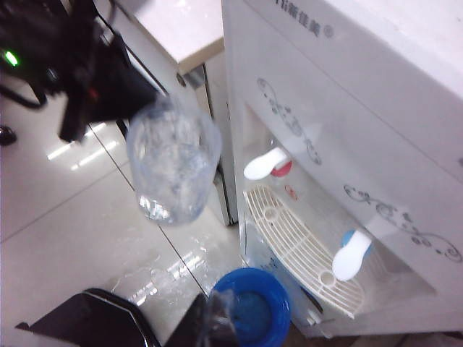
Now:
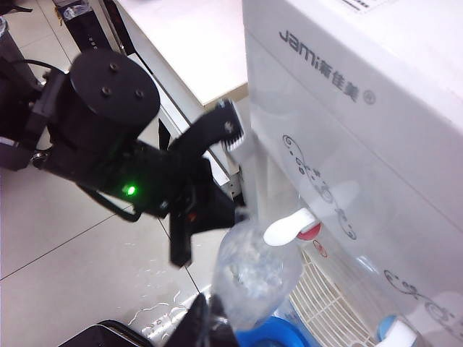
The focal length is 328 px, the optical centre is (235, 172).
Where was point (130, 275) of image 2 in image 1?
[109, 244]
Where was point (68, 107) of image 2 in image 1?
moved
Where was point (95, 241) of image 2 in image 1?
[71, 215]
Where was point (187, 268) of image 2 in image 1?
[164, 233]
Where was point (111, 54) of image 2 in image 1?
moved
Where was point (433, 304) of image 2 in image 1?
[382, 204]
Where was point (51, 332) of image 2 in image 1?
[34, 304]
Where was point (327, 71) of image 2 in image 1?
[294, 12]
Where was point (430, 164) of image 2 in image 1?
[375, 81]
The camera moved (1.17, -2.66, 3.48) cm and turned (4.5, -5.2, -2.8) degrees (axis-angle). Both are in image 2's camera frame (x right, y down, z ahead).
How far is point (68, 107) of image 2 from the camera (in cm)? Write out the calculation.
In image 1: it moved, so can't triangulate
Depth ≈ 21.4 cm
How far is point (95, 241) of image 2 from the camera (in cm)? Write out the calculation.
In image 1: (71, 215)
Lens distortion: small
Corrected for the turn = (71, 215) rotated by (-4.5, 5.2, 2.8) degrees = (103, 232)
Shift in y = 232 - 241 = -9 px, too small to triangulate
Depth ≈ 114.6 cm
